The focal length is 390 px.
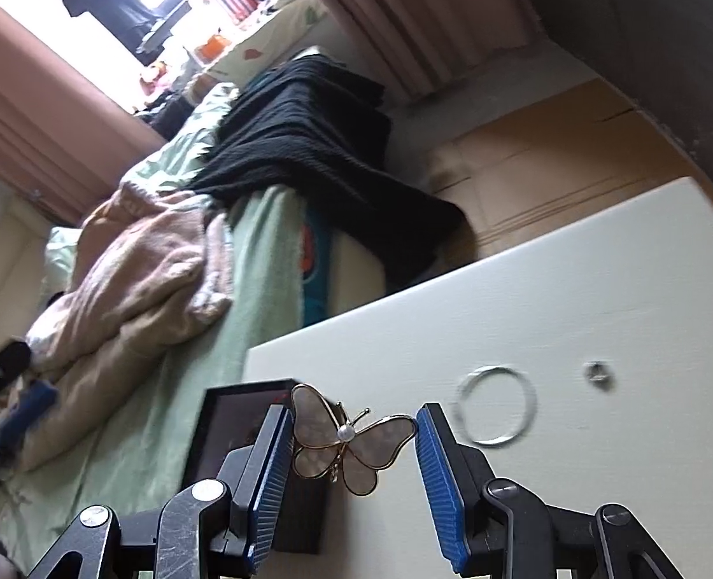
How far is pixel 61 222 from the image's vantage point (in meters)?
1.829

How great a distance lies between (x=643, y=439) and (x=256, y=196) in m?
0.629

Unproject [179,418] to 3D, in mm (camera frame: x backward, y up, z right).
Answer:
(-408, -149, -207)

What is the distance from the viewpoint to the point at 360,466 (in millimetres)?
115

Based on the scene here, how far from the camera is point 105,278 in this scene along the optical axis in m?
0.532

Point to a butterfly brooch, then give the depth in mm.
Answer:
(352, 439), 117 mm

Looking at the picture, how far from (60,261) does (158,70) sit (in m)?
1.713

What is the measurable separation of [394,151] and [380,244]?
674 mm

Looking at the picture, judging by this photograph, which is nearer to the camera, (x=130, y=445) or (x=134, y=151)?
(x=130, y=445)

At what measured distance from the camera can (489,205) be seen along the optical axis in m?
0.936

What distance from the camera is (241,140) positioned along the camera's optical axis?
2.543 feet

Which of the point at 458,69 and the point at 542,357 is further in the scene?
the point at 458,69

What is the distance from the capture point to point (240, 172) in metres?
0.663

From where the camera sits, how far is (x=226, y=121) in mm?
1057

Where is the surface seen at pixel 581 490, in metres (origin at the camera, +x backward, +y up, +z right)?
(-0.159, -0.102, 0.118)

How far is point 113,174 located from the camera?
5.487 ft

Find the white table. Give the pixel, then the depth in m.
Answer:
(633, 292), 0.198 m

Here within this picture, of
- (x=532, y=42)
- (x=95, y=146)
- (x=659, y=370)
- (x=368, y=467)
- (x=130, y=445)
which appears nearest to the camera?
(x=368, y=467)

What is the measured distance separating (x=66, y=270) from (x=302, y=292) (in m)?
0.894
